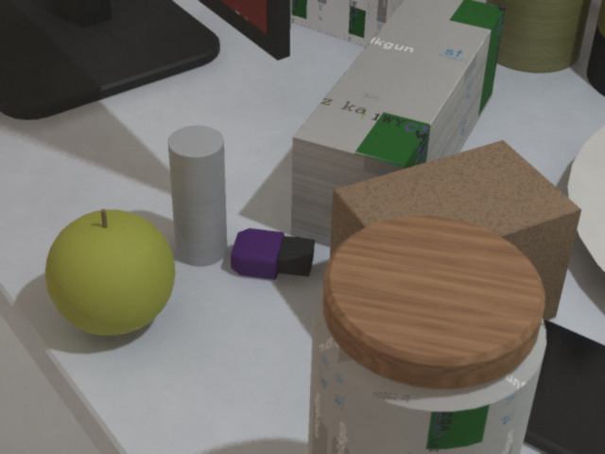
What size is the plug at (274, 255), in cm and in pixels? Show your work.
Physical size ≈ 4.4 cm
Opposite edges: (232, 250), (312, 260)
Size in pixels = √((312 - 232)² + (260 - 250)²) = 81 px
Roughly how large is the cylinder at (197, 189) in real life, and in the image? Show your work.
Physical size ≈ 8.0 cm
Opposite edges: (195, 126), (200, 265)
Size in pixels = √((200 - 195)² + (265 - 126)²) = 139 px
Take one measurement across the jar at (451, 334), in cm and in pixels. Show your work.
Physical size ≈ 8.2 cm
Opposite edges: (312, 334), (545, 334)
Size in pixels = 545 - 312 = 233 px
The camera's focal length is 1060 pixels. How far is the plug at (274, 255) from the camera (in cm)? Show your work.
Distance = focal length · physical size / size in pixels = 1060 · 4.4 / 81 = 57.6 cm
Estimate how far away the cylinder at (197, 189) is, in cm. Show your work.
Distance = focal length · physical size / size in pixels = 1060 · 8.0 / 139 = 61.0 cm
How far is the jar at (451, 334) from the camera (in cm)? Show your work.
Distance = focal length · physical size / size in pixels = 1060 · 8.2 / 233 = 37.3 cm
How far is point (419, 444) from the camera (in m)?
0.359
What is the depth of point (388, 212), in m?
0.515
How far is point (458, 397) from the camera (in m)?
0.348
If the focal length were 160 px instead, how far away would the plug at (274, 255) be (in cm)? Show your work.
Distance = focal length · physical size / size in pixels = 160 · 4.4 / 81 = 8.7 cm
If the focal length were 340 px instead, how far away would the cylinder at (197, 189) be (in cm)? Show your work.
Distance = focal length · physical size / size in pixels = 340 · 8.0 / 139 = 19.6 cm
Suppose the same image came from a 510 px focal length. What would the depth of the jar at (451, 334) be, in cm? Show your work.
Distance = focal length · physical size / size in pixels = 510 · 8.2 / 233 = 17.9 cm
